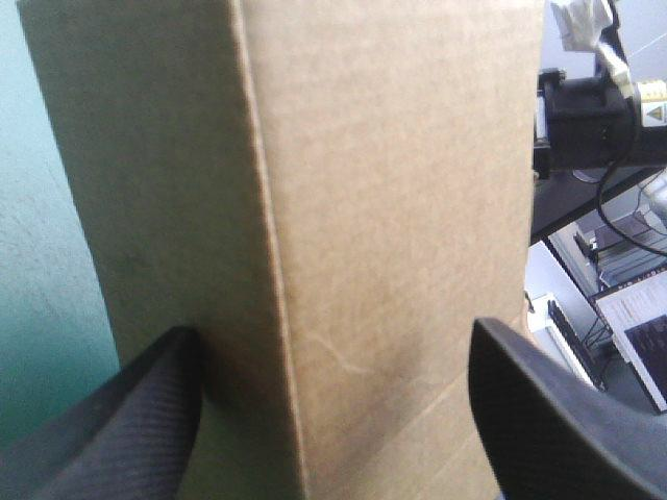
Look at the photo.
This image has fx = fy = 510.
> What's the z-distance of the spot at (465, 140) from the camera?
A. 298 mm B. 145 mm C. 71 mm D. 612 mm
B
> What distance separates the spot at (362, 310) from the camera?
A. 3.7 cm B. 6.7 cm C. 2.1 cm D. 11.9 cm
D
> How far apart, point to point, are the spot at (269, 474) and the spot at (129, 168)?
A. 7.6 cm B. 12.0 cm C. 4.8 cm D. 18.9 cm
A
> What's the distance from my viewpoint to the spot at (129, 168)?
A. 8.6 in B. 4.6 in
B
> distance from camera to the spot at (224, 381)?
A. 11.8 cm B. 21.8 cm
A
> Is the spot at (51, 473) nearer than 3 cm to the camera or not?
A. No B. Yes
A
